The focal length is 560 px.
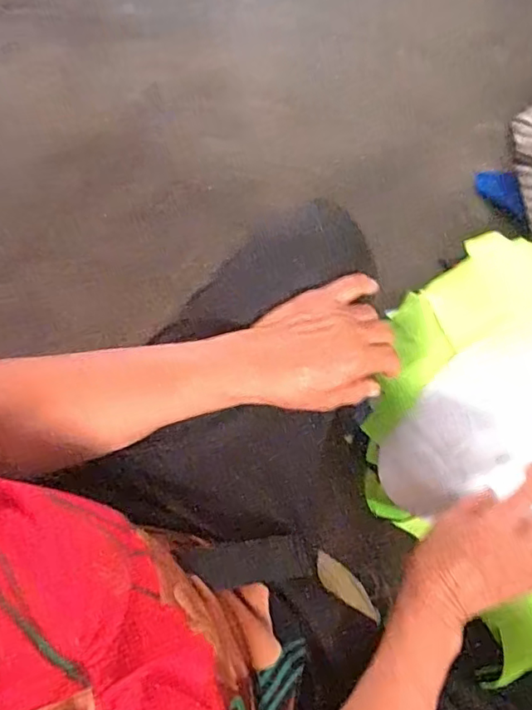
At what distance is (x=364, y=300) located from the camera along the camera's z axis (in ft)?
1.530

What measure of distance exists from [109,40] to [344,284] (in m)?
0.904

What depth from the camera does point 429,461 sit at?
0.508 meters

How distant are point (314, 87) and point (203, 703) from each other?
39.73 inches

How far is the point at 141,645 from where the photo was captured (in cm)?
28.7

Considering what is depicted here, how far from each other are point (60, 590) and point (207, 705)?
10.1cm

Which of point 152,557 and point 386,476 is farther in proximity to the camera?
point 386,476

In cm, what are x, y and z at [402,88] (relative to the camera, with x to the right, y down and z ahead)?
(25.1, -46.2, 102.8)

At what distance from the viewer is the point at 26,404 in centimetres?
39.6

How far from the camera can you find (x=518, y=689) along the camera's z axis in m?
0.435

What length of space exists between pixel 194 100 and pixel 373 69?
32.3 cm

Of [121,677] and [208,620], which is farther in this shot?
[208,620]

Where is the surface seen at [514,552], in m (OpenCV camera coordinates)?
(0.183, 0.146, 0.375)

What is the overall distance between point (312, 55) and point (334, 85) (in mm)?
71

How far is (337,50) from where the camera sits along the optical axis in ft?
3.503

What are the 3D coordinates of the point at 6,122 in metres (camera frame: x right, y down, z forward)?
(-0.452, -0.409, 1.191)

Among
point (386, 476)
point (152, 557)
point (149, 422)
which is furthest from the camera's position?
point (386, 476)

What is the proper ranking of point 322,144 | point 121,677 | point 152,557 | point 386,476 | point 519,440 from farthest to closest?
point 322,144, point 386,476, point 519,440, point 152,557, point 121,677

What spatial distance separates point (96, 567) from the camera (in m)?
0.304

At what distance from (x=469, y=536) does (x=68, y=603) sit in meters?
0.268

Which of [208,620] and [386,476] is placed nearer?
[208,620]

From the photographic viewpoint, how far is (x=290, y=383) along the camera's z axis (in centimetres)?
42.3

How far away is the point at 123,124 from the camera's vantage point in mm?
1137
